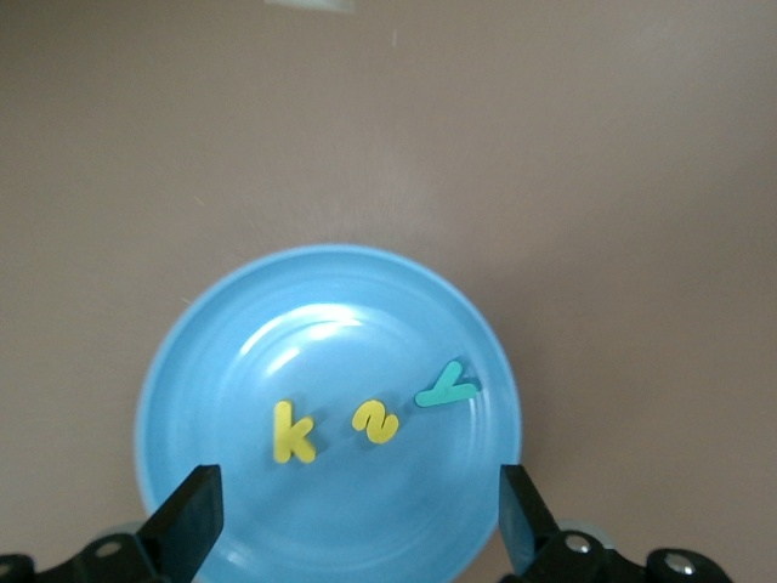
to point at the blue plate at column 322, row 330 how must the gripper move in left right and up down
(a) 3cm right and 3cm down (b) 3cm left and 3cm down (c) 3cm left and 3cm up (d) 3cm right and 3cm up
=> c
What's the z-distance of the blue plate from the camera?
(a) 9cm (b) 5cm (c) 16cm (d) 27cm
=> d
